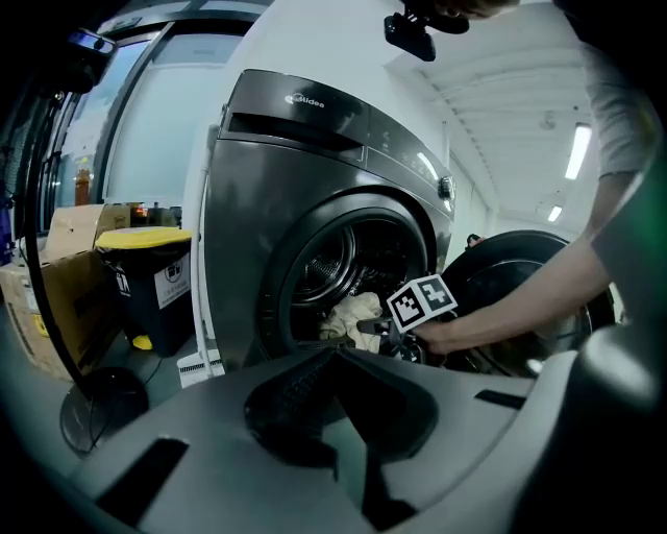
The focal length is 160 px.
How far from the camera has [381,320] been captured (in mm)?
299

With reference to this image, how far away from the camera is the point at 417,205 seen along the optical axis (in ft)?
0.960

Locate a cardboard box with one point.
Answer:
(51, 271)

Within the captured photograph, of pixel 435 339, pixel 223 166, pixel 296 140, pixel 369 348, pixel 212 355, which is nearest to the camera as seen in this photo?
pixel 223 166

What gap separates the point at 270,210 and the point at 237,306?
0.460 feet

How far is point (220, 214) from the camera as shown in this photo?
0.161 metres

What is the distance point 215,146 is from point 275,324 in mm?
267

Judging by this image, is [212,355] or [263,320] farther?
[212,355]

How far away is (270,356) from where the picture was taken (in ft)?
0.825

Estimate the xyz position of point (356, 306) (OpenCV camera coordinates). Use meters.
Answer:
(0.070, 0.110, 0.444)

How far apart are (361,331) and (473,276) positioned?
297 mm

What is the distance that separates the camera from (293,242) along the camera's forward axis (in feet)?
0.699

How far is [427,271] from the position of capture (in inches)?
16.21

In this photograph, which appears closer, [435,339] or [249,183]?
[249,183]

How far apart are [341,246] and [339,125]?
2.056ft

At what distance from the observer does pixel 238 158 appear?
5.88 inches

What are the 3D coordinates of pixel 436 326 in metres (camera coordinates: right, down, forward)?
(0.171, 0.097, 0.224)

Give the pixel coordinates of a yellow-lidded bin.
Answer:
(145,275)

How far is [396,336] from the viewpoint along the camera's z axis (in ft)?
0.850
